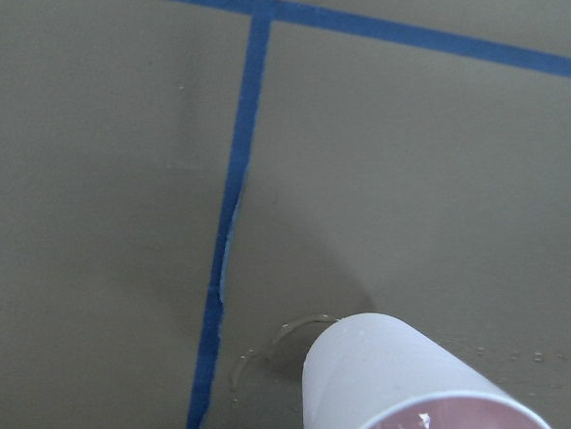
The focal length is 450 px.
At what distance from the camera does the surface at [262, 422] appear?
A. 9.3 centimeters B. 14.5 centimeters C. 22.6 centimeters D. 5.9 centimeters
C
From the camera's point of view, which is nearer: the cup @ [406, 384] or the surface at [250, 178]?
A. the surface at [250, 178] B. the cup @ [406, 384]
B
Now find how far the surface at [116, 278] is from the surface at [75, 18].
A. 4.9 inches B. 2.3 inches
A
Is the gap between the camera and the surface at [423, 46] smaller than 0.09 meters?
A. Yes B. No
B
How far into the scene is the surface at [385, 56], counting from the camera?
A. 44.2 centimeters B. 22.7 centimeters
B
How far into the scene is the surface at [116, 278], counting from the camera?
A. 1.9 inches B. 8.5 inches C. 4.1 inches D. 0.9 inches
B
